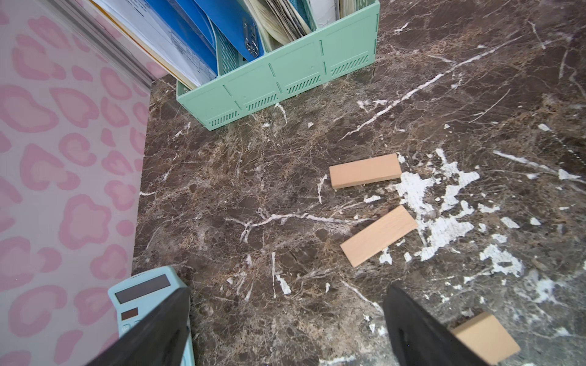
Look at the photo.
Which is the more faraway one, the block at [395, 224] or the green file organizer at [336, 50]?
the green file organizer
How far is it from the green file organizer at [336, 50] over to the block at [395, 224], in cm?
25.2 cm
